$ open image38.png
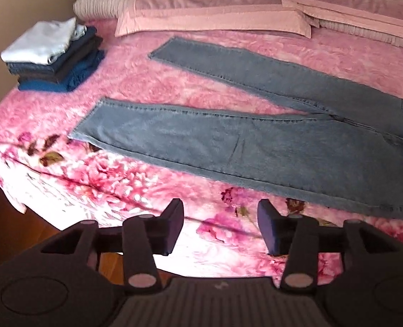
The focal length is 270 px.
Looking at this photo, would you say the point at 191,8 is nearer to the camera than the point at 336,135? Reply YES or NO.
NO
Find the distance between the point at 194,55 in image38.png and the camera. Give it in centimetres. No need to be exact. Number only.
85
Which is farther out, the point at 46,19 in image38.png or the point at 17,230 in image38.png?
point at 46,19 in image38.png
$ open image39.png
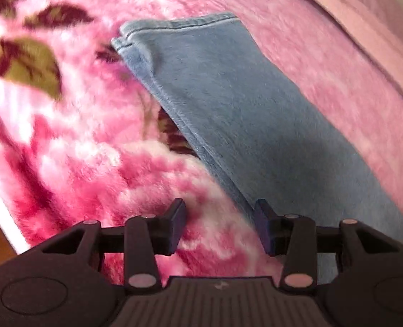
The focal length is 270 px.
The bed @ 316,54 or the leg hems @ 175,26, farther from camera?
bed
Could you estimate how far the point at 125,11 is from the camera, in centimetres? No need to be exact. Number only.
23
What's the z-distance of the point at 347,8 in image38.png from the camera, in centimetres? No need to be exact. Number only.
75
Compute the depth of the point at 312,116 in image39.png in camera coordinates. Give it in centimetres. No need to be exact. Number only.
28
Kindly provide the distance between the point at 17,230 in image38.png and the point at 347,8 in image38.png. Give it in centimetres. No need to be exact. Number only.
177
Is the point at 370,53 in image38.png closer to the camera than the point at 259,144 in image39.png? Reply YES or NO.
NO
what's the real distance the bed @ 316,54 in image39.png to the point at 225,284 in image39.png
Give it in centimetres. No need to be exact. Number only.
46
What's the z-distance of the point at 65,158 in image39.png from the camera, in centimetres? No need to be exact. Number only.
15
